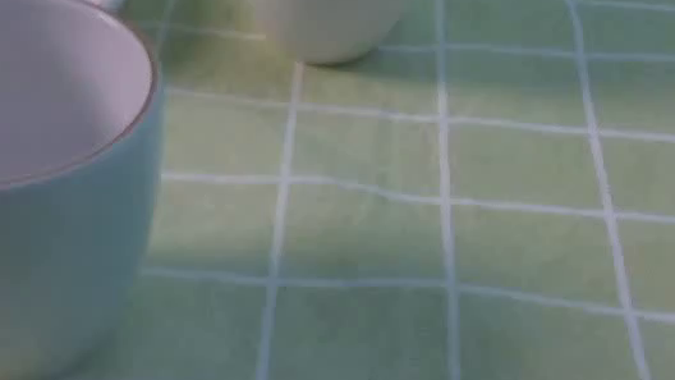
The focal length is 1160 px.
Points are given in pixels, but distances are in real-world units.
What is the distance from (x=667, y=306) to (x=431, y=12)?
15.2 cm

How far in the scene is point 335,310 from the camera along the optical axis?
0.30 meters

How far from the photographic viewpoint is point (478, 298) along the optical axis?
0.31 m

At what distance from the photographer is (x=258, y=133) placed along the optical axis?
0.36 meters

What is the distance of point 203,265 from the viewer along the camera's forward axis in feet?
1.03

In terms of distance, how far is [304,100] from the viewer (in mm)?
373

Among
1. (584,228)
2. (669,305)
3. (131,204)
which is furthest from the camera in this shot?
(584,228)

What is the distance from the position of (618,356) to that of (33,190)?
156mm

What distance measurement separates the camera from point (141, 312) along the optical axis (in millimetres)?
300

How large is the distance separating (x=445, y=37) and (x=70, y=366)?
0.615 feet

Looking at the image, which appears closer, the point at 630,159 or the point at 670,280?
the point at 670,280

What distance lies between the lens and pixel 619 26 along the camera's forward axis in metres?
0.42

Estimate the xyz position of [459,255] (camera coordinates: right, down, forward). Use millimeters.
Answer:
(34, 18, 322)

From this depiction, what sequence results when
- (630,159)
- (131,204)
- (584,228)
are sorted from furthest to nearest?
1. (630,159)
2. (584,228)
3. (131,204)

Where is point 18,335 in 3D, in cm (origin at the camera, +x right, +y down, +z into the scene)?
(-7.0, 3.2, 25.5)

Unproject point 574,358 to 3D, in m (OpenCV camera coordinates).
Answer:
(0.061, 0.043, 0.296)

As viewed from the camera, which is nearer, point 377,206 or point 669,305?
point 669,305

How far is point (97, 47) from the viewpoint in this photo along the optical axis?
0.27 meters

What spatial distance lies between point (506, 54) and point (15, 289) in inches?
8.35

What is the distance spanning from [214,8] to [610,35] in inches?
5.54

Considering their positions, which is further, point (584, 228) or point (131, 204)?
point (584, 228)

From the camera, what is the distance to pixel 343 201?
33.7 centimetres

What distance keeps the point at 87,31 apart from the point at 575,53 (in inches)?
7.60
